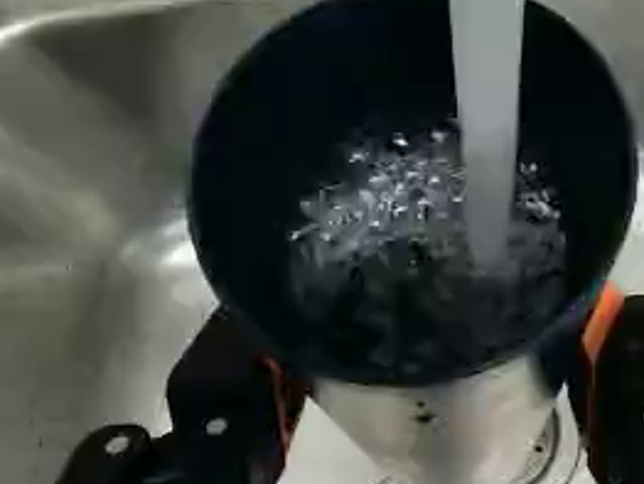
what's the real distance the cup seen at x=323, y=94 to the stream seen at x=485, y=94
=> The distance is about 43 millimetres.
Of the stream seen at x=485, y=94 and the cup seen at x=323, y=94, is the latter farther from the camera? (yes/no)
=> Yes.
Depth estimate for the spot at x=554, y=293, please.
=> About 125 millimetres from the camera.
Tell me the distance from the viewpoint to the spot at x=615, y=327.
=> It's about 124 millimetres away.
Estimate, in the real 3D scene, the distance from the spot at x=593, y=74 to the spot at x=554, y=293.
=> I get 50 millimetres.
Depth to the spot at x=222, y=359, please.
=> I'd estimate 134 millimetres.
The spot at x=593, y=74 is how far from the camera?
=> Depth: 99 millimetres.
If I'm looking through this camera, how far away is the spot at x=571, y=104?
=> The camera is 109 millimetres from the spot at x=571, y=104.
